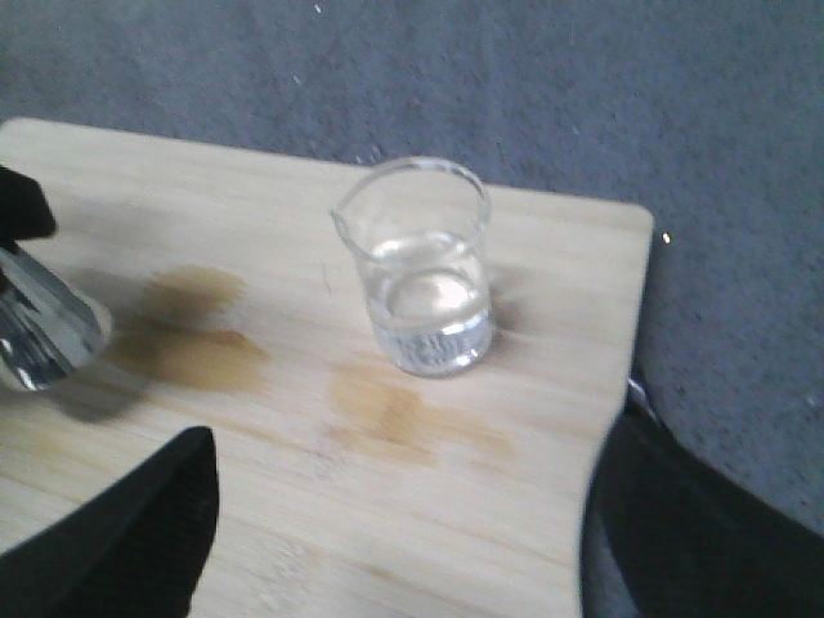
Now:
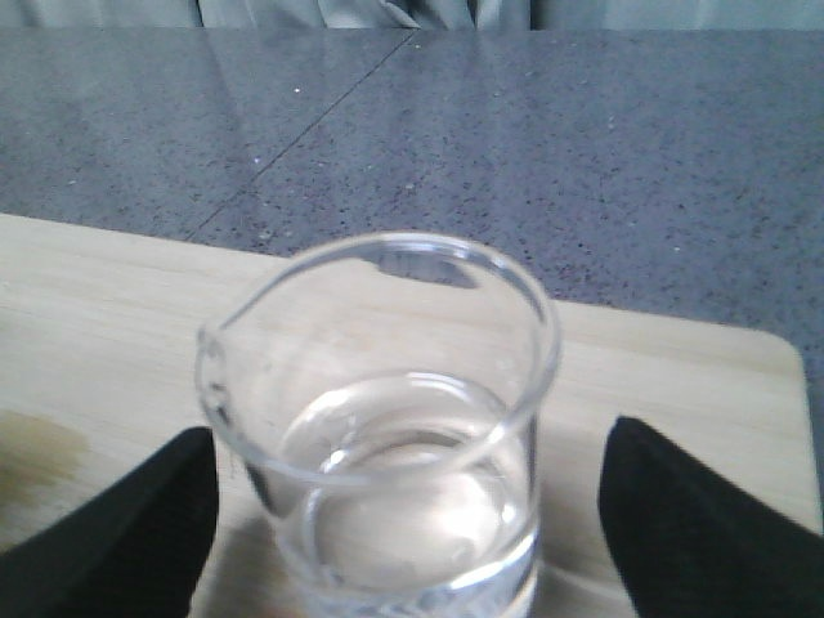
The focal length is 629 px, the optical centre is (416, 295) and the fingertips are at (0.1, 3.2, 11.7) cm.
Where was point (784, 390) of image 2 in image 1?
[640, 240]
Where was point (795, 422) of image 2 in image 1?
[640, 257]
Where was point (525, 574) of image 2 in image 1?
[486, 332]
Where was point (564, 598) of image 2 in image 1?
[505, 341]
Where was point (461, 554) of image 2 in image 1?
[451, 311]
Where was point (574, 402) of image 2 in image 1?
[517, 250]
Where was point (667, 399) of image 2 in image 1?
[570, 247]
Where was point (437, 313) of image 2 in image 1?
[437, 200]
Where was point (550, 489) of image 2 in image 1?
[500, 294]
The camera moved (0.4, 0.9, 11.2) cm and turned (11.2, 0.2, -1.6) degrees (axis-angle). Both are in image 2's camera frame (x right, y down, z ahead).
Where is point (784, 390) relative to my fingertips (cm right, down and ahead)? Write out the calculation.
In image 1: (640, 240)
Lens distortion: small
With the camera's turn undone = (640, 240) rotated by (-11.2, -0.2, 1.6) degrees = (638, 370)
Disparity in x = 638 − 784 = -146 px
Pixels from centre = 638 − 416 = 222 px
Depth = (focal length × move right − pixels from centre × move ahead) / disparity = (629 × 0.4 − 222 × 11.2) / (-146) = (251.6 − 2486.4) / (-146) = -2234.8 / (-146) = 15.3 cm
Right of the camera ≈ 8.8 cm
Down from the camera ≈ 2.3 cm
Offset = (right, down, depth) − fingertips = (8.8, 2.3, 15.3) − (0.1, 3.2, 11.7) = (8.7, -0.9, 3.6) cm
Is that point where the fingertips would close? no
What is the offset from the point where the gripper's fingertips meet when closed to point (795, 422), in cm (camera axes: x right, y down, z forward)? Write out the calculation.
In image 1: (640, 257)
Lens distortion: small
With the camera's turn undone = (640, 257) rotated by (-11.2, -0.2, 1.6) degrees = (639, 387)
Disparity in x = 639 − 795 = -156 px
Pixels from centre = 639 − 416 = 223 px
Depth = (focal length × move right − pixels from centre × move ahead) / disparity = (629 × 0.4 − 223 × 11.2) / (-156) = (251.6 − 2497.6) / (-156) = -2246 / (-156) = 14.4 cm
Right of the camera = (x − centre x) × depth / focal length = (795 − 416) × 14.4 / 629 = 8.7 cm
Down from the camera = (y − centre y) × depth / focal length = (422 − 295) × 14.4 / 629 = 2.9 cm
Offset = (right, down, depth) − fingertips = (8.7, 2.9, 14.4) − (0.1, 3.2, 11.7) = (8.6, -0.3, 2.7) cm
Is that point where the fingertips would close? no
